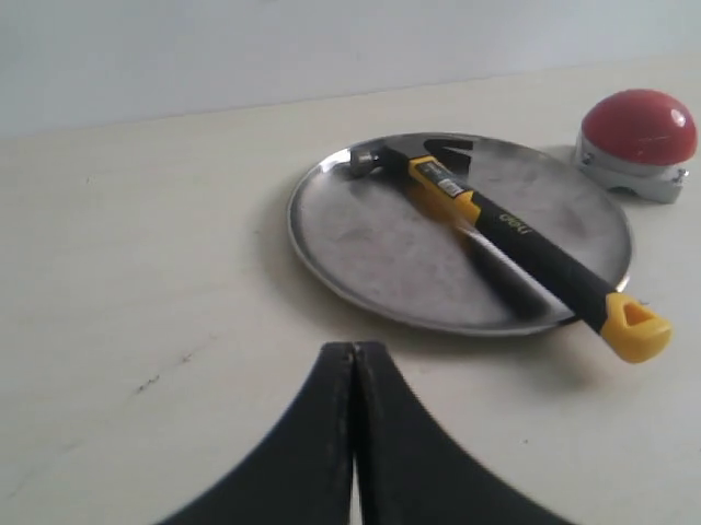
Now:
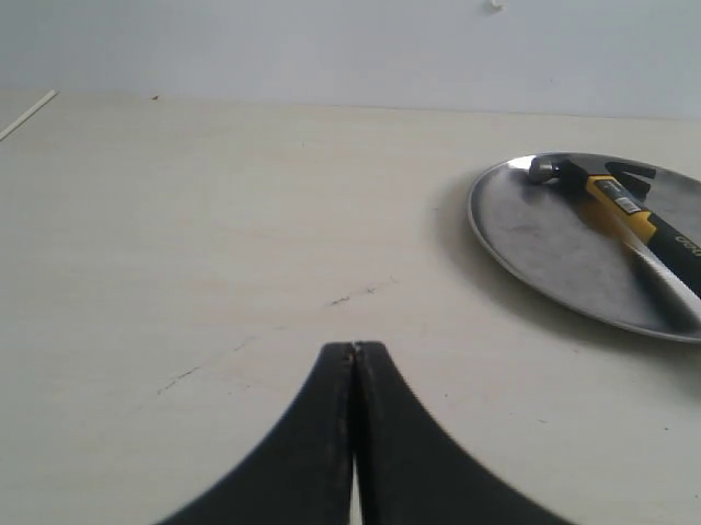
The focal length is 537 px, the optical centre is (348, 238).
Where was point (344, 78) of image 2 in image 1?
[128, 89]
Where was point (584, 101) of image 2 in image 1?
[395, 75]
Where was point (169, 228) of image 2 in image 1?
out of view
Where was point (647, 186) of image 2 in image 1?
[468, 158]
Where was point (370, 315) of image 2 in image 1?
[186, 395]
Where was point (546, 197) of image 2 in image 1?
[372, 190]
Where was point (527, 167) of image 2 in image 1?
[348, 160]
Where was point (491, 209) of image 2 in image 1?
[316, 218]
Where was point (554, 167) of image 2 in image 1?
[374, 157]
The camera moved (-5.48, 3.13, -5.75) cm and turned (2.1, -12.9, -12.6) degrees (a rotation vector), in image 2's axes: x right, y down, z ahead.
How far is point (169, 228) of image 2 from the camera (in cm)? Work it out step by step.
Same point in image 1: out of view, so can't triangulate
Depth by eye ≈ 44.7 cm
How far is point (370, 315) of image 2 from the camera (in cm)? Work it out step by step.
Same point in image 1: (186, 395)
Lens distortion: small
With the camera's turn undone = (186, 395) rotated by (-2.1, 12.9, 12.6) degrees = (279, 384)
Shift in x = 279 - 370 = -91 px
Pixels from centre = 279 - 348 = -69 px
Depth = (focal length · move right - pixels from centre · move ahead) / shift = (537 · (-5.48) - (-69) · (-5.75)) / (-91) = (-2942.76 - 396.75) / (-91) = -3339.51 / (-91) = 36.7 cm
